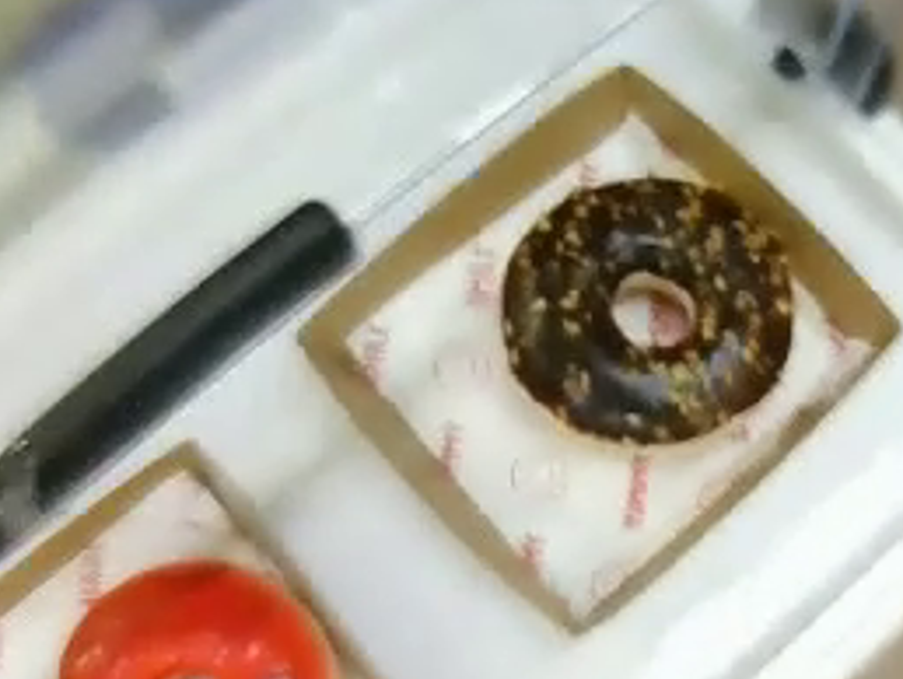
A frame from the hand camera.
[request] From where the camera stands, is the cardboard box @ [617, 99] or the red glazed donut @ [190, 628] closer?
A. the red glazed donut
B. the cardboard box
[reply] A.
